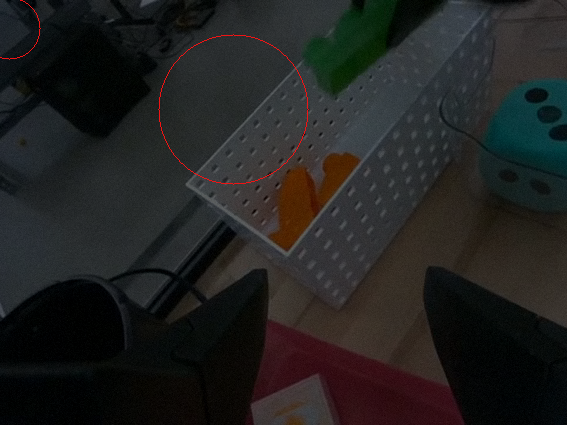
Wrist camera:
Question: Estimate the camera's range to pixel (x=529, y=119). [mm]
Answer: 285mm.

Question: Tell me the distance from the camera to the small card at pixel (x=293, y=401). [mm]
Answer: 308mm.

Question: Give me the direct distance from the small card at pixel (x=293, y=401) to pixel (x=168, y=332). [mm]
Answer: 274mm.

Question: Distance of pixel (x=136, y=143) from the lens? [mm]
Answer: 2353mm.

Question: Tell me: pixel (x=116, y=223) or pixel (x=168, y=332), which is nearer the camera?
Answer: Pixel (x=168, y=332).

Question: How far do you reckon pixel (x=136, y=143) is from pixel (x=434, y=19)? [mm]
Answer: 2243mm.

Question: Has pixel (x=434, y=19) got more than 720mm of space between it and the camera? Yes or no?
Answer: No.

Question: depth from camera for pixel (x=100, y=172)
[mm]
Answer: 2344mm.

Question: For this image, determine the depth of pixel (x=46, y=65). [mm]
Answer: 2182mm.

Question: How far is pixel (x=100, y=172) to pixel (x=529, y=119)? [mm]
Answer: 2423mm.

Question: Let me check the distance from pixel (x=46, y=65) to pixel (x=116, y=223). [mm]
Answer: 975mm.

